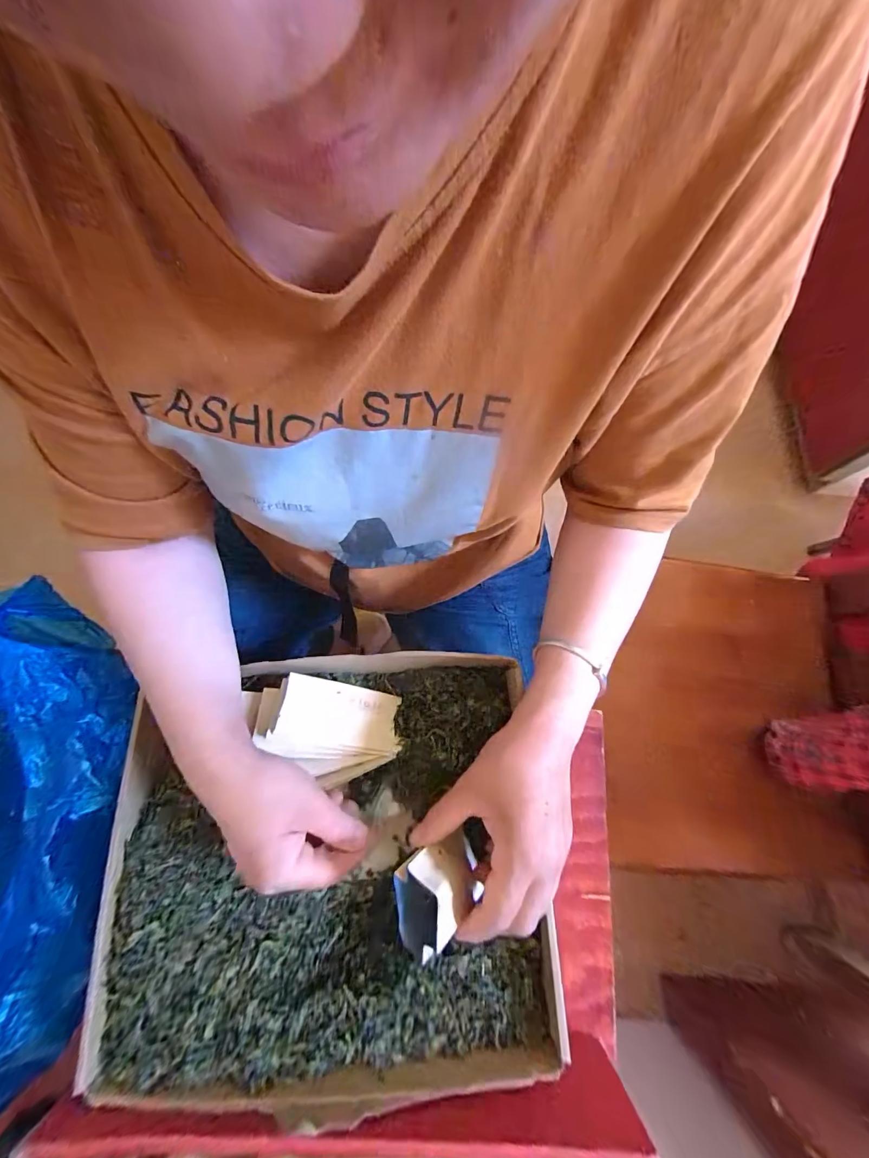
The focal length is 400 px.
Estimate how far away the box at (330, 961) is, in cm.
32.9
